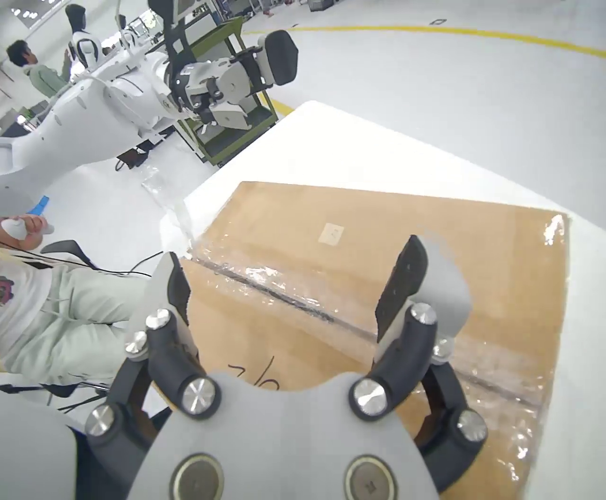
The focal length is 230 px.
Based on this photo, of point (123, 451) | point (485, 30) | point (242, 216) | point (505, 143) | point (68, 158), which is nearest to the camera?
point (123, 451)

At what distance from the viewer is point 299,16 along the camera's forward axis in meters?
3.44

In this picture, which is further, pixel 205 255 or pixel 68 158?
pixel 68 158

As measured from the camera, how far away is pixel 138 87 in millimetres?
297

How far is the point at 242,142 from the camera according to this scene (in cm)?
178.3

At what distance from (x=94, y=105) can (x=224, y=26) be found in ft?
4.67

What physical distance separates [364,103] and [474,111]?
71.0 centimetres

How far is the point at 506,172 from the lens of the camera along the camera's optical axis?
36.16 inches

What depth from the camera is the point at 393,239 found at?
0.17 meters

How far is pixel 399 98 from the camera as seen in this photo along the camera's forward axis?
4.746ft

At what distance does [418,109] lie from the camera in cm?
132.7

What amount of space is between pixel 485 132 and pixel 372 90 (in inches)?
34.92

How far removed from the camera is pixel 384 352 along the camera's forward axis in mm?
71

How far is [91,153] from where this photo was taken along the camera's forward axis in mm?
350

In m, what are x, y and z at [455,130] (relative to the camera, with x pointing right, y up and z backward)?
(0.879, 0.620, -1.139)

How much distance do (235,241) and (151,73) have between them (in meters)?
0.27

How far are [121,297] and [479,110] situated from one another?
74.35 inches

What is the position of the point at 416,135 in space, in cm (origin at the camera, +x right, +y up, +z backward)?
(71.5, 63.1, -123.6)

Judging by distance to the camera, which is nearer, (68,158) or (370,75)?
(68,158)

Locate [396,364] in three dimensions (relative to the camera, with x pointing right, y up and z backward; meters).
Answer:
(0.030, -0.034, -0.063)

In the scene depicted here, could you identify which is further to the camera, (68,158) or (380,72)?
(380,72)

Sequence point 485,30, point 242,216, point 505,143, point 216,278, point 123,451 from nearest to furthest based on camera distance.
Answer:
point 123,451 < point 216,278 < point 242,216 < point 505,143 < point 485,30

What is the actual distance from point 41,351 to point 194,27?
1.87 metres
